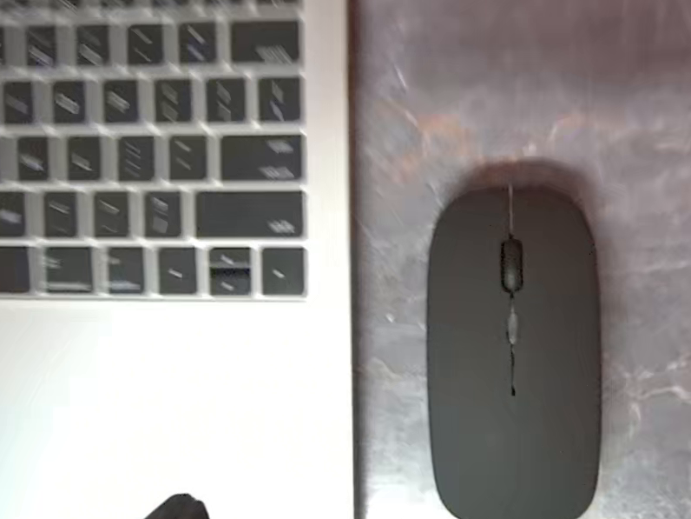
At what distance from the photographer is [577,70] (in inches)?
7.29

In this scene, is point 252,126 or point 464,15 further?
point 252,126

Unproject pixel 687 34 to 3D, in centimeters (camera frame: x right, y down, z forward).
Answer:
(11.6, -7.1, 17.3)

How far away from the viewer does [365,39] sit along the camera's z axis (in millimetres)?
204

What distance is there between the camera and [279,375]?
224mm

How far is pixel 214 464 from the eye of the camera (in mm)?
236

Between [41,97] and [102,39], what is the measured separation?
0.03 meters

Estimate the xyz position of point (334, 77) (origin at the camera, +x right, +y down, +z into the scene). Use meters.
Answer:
(-0.002, -0.058, 0.201)

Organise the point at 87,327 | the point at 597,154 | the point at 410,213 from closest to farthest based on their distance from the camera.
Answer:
1. the point at 597,154
2. the point at 410,213
3. the point at 87,327

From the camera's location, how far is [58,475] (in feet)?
0.83

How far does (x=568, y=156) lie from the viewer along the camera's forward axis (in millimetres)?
191

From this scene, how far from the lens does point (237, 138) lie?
0.703 ft

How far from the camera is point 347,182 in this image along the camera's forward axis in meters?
0.21

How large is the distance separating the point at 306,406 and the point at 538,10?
0.503 feet

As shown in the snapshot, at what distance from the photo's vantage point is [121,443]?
9.66 inches

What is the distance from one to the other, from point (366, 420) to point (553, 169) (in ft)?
0.36

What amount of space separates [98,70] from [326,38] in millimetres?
83

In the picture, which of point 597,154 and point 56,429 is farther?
point 56,429

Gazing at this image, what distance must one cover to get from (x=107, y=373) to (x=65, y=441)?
29 mm

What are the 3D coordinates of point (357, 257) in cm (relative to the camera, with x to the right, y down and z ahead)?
(0.6, -0.2, 21.8)

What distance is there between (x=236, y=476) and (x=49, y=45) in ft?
0.52

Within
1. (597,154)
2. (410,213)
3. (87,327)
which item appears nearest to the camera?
(597,154)

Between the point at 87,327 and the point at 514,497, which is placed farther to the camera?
the point at 87,327
